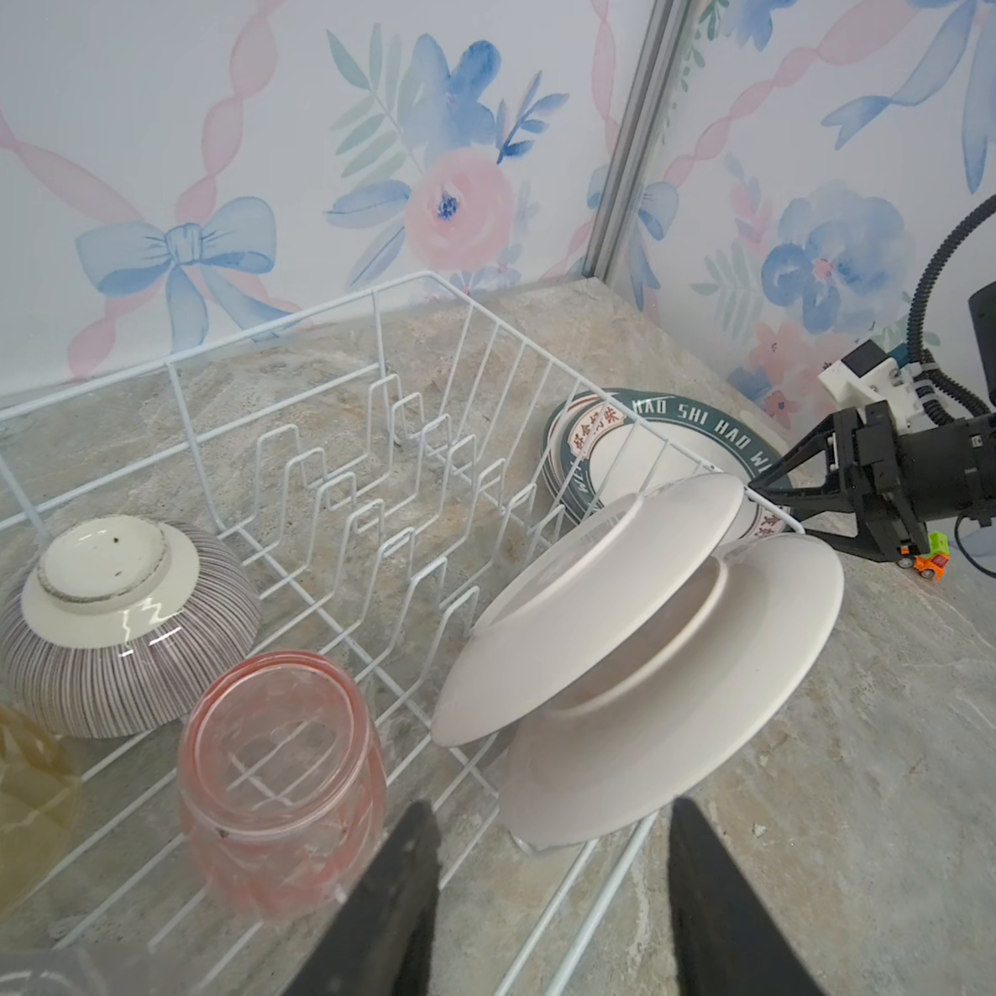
Input: To centre the white plate near [691, 686], which direction would be counterproductive to pan, left or right?
(A) right
(B) left
Output: (B) left
Input: Which side of centre would the white plate near [691, 686] appear on in a copy of this photo wrongly mirrored left-to-right once, left or right?
(A) left
(B) right
Output: (A) left
